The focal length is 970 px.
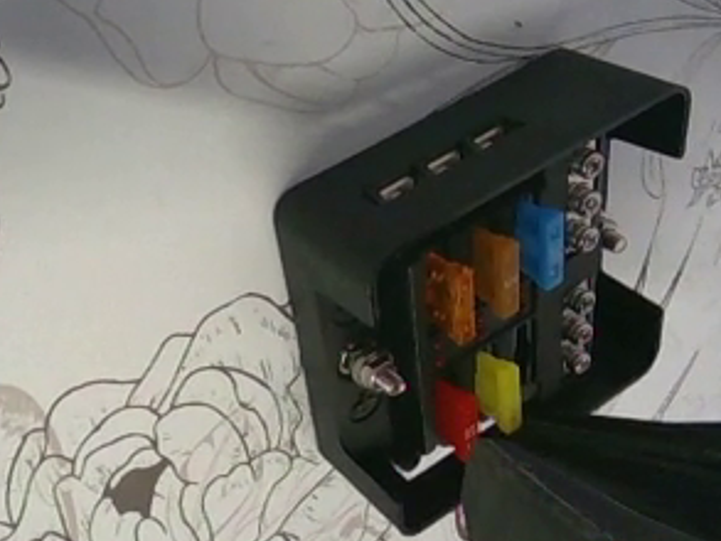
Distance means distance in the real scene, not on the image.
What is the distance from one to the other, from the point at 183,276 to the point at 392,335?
1.83 inches

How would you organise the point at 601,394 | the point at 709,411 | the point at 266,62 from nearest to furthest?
the point at 266,62 → the point at 601,394 → the point at 709,411

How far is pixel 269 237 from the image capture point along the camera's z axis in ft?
0.67

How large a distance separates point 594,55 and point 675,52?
0.03 m

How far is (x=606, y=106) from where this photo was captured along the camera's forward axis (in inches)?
8.37

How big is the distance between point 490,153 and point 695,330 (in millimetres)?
176

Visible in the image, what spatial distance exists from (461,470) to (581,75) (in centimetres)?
9.8

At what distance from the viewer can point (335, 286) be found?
19.3 centimetres

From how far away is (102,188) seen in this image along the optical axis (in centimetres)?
17.4

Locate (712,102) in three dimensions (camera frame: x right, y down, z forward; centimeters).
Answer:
(9.7, -4.7, 29.0)

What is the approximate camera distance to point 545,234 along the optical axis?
209 millimetres

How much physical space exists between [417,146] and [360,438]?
2.86 inches

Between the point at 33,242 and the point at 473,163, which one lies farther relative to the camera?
the point at 473,163

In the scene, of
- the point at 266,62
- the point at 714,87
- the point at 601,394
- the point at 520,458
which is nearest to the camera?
the point at 520,458

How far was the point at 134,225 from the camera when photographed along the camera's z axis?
0.595 ft

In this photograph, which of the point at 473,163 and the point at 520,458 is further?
the point at 473,163

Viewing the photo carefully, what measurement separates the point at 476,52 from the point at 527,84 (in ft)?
0.04

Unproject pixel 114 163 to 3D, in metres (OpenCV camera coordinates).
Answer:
(-0.045, -0.020, 0.173)

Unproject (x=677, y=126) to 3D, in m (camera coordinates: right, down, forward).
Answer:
(0.068, -0.031, 0.225)

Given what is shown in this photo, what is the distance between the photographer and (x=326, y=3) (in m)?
0.19

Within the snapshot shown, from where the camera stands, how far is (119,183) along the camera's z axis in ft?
0.57

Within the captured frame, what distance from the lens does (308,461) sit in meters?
0.25

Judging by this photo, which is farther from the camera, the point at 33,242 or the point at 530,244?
the point at 530,244
